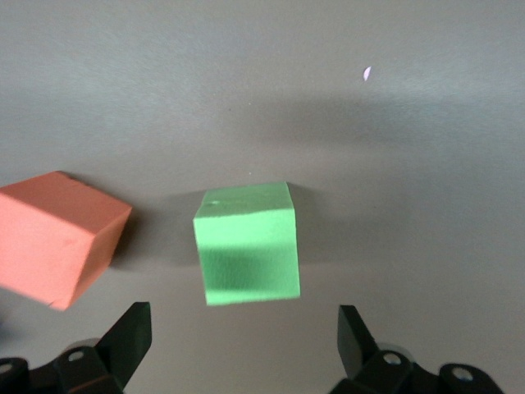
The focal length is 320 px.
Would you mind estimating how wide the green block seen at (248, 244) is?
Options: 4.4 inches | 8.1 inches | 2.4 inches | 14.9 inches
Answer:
2.4 inches
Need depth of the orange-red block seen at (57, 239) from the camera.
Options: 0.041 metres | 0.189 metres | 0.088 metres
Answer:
0.189 metres
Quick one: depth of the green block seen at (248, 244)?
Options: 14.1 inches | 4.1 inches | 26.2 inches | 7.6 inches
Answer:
7.6 inches
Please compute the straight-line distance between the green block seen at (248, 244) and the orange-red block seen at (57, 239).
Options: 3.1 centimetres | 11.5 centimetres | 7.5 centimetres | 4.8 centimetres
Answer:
11.5 centimetres
